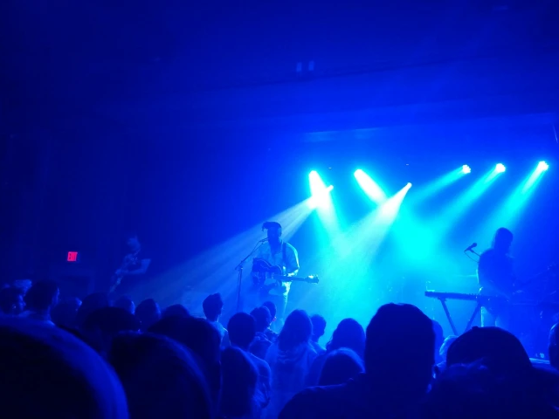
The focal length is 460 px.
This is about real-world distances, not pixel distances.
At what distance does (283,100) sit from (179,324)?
9.52 metres

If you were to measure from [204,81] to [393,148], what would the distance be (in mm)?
6039

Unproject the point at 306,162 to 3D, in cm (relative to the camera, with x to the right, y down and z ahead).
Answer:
(89, -153, 1502)

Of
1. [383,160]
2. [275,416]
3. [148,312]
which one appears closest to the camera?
[275,416]

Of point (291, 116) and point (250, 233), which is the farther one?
point (250, 233)

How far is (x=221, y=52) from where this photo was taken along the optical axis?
9163 mm

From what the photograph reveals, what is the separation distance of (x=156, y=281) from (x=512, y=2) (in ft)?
40.8

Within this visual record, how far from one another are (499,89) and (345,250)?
26.0ft

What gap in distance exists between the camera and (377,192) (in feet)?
50.8

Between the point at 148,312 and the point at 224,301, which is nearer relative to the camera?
the point at 148,312

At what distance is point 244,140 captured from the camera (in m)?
14.4

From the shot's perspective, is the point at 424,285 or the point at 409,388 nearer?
the point at 409,388

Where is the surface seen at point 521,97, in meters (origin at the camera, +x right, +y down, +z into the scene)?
(5.47, -2.54, 10.00)

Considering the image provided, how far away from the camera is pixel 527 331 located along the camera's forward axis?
754 cm

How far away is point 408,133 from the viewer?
12387 mm

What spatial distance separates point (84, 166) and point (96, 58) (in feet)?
14.6

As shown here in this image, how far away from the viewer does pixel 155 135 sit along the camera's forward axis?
14.3m

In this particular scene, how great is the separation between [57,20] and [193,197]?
7829 millimetres

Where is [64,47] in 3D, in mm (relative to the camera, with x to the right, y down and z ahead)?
(-4242, -3210, 9476)

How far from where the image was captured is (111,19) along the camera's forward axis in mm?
8324

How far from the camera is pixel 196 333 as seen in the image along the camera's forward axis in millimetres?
2110

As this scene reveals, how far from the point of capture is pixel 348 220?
1597cm

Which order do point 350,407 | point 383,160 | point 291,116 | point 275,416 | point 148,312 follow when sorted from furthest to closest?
point 383,160, point 291,116, point 148,312, point 275,416, point 350,407
